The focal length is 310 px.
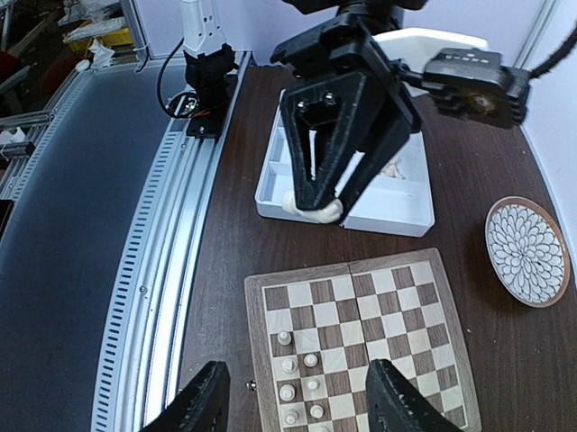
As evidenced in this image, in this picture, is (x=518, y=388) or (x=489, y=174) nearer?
(x=518, y=388)

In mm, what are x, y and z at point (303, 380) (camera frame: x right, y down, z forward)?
(12, 203, 335)

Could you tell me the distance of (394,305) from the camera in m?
0.382

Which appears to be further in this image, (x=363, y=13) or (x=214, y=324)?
(x=214, y=324)

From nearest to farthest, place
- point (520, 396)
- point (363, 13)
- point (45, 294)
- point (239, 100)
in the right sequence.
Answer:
point (363, 13) → point (520, 396) → point (45, 294) → point (239, 100)

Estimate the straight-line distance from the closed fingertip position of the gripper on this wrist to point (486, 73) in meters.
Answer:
0.147

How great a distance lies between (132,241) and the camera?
444 mm

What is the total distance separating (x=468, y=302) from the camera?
40.5 centimetres

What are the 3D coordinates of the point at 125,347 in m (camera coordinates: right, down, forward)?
(-0.238, 0.191, 0.363)

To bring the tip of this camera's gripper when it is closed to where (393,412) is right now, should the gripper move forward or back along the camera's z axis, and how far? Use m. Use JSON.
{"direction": "back", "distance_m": 0.022}

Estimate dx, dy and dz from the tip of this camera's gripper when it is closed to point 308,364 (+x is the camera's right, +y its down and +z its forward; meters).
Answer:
(0.017, 0.130, 0.250)

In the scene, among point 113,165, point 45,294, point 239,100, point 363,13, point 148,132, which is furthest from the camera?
point 239,100

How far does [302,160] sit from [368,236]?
32.0 centimetres

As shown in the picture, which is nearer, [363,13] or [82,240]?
[363,13]

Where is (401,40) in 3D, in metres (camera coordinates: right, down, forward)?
(0.061, -0.098, 0.147)

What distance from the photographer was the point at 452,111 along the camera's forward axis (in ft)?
0.466

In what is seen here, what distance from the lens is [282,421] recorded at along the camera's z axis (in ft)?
1.014

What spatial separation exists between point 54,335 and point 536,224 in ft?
2.831

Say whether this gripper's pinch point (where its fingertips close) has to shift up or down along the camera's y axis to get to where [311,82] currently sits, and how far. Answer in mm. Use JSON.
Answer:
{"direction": "up", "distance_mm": 133}

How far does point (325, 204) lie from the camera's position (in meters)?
0.156

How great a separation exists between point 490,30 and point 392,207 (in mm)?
566

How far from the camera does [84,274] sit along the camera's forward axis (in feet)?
1.350

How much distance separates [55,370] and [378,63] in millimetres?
556

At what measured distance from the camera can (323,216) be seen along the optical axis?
0.158 metres

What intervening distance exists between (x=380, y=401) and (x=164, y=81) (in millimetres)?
761

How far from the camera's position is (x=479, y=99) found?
0.404 feet

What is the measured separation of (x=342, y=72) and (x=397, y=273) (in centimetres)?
32.0
